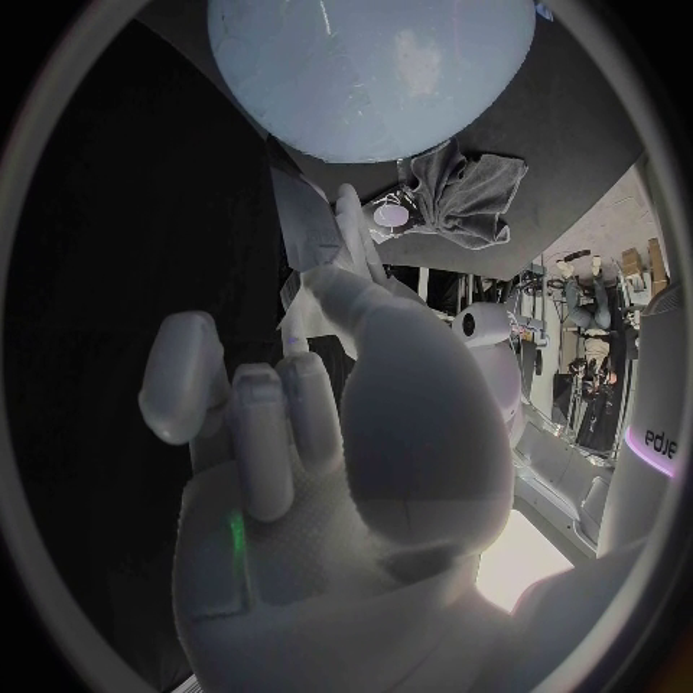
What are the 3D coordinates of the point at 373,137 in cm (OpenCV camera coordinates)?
(1.6, -8.3, 7.5)

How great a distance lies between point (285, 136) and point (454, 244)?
0.533 meters

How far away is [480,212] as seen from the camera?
30.3cm

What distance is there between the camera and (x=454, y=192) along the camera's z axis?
0.922 feet

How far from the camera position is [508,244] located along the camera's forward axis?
371 millimetres

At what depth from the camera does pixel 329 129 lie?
0.240 feet

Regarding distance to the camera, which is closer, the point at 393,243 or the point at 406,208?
the point at 406,208

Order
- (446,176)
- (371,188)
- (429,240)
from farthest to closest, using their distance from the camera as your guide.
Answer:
(429,240)
(371,188)
(446,176)

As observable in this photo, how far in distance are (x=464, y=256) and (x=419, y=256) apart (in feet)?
0.473

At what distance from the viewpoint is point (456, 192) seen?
28.3 centimetres

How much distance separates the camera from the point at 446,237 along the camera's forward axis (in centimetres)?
40.9

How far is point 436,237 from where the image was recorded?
45.9cm

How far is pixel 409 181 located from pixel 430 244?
0.791 feet

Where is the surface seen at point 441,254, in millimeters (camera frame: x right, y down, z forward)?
(309, -227, 532)

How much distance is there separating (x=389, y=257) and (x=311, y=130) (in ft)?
1.990

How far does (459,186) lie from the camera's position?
0.264 meters

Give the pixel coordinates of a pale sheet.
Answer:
[308, 296]
